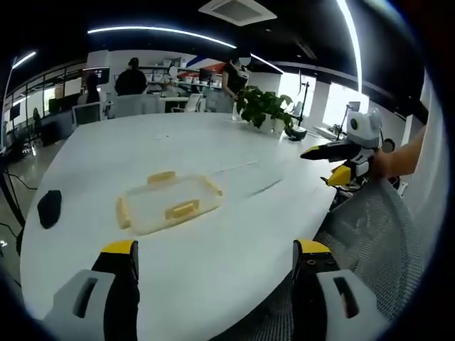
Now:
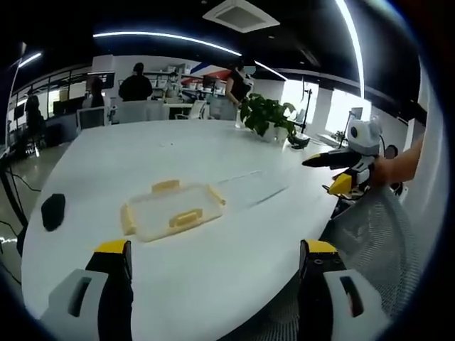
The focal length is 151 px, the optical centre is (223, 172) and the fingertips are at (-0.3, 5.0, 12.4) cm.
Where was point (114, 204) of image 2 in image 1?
[109, 197]
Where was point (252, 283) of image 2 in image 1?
[249, 277]
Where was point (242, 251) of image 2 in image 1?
[240, 243]
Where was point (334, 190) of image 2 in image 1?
[333, 181]
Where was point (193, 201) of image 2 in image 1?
[189, 192]
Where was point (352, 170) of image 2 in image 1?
[351, 162]
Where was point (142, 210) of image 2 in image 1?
[137, 202]
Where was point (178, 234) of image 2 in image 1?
[175, 227]
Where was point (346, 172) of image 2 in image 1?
[345, 164]
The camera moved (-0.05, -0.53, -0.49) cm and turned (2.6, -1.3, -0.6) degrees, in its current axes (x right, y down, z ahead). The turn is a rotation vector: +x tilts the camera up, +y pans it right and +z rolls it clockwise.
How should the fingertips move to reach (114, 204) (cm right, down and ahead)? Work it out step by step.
Same point in image 1: (109, 197)
Lens distortion: too large to triangulate
Depth by eye ~ 24.4 cm
Right of the camera ~ -22.2 cm
Down from the camera ~ 6.5 cm
Offset = (right, down, depth) - fingertips = (-22.2, 6.5, 24.4) - (-0.3, 5.0, 12.4) = (-21.9, 1.5, 12.0) cm
Is that point where the fingertips would close? no
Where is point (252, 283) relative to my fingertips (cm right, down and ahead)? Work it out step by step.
Same point in image 1: (249, 277)
Lens distortion: too large to triangulate
Depth by eye ~ 16.2 cm
Right of the camera ~ 4.0 cm
Down from the camera ~ 15.2 cm
Offset = (right, down, depth) - fingertips = (4.0, 15.2, 16.2) - (-0.3, 5.0, 12.4) = (4.3, 10.2, 3.8) cm
Is that point where the fingertips would close? no
